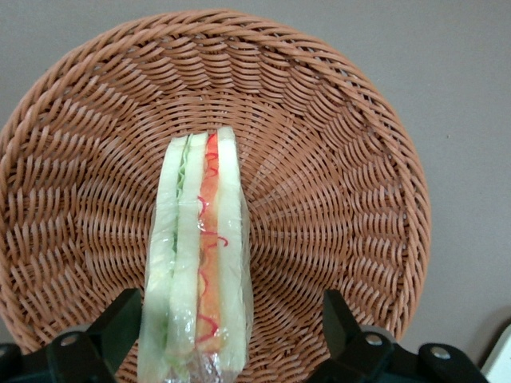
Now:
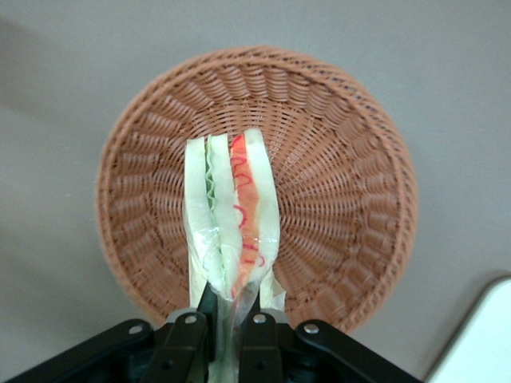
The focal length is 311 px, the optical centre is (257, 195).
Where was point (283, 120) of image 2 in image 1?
[255, 117]
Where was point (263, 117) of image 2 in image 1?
[228, 113]
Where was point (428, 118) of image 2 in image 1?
[430, 120]
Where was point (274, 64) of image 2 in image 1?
[241, 35]
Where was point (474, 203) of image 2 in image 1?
[485, 224]
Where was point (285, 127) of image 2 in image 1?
[257, 126]
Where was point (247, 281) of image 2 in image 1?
moved
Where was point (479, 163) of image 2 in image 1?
[490, 175]
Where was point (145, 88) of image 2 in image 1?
[57, 62]
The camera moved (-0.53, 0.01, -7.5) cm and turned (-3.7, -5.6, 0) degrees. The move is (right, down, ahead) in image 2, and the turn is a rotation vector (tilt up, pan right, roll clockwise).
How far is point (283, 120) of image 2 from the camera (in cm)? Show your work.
Match in image 1: (255, 117)
Lens distortion: small
Without the rotation = (255, 117) rotated by (3.7, 5.6, 0) degrees = (286, 95)
Shift in y = 95 - 120 = -25 px
Pixels from centre = 95 - 195 = -100 px
Depth = (focal length × move down - pixels from centre × move ahead) / shift = (311 × 0.01 - (-100) × (-7.5)) / (-25) = (3.11 - 750) / (-25) = -746.89 / (-25) = 29.9 cm
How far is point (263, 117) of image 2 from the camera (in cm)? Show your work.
Match in image 1: (228, 113)
Lens distortion: small
Without the rotation = (228, 113) rotated by (3.7, 5.6, 0) degrees = (258, 92)
Shift in y = 92 - 117 = -25 px
Pixels from centre = 92 - 195 = -103 px
Depth = (focal length × move down - pixels from centre × move ahead) / shift = (311 × 0.01 - (-103) × (-7.5)) / (-25) = (3.11 - 772.5) / (-25) = -769.39 / (-25) = 30.8 cm
